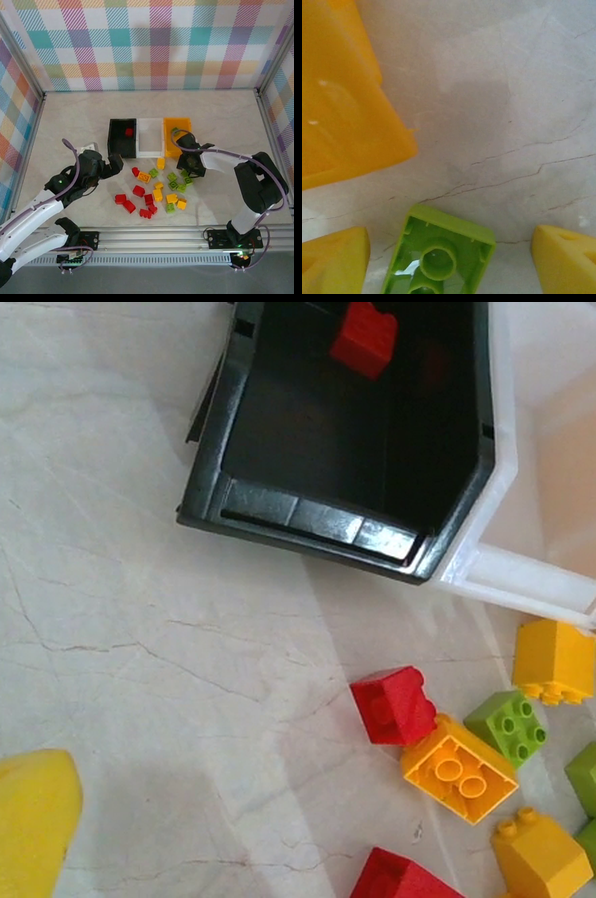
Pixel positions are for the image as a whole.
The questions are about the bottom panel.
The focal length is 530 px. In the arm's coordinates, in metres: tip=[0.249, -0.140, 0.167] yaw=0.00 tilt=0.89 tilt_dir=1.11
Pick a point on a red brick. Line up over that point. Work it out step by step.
Red brick: at (393, 706)
Where the gripper would land: (167, 763)
Offset right in the image ≈ 0.090 m
Offset up in the image ≈ 0.024 m
Image right, in the arm's axes = (cos(yaw), sin(yaw)) = (cos(0.00), sin(0.00)) = (1.000, 0.000)
Image up, in the arm's axes = (-sin(yaw), cos(yaw)) = (0.000, 1.000)
Move = offset right × image right + offset up × image up = 0.090 × (1.000, 0.000) + 0.024 × (0.000, 1.000) = (0.090, 0.024) m
New position = tip + move = (0.249, -0.140) + (0.090, 0.024) = (0.339, -0.116) m
Length of the move = √(0.090² + 0.024²) = 0.093 m
Lined up before the move (within 0.02 m)? 0.093 ≥ 0.02, so no
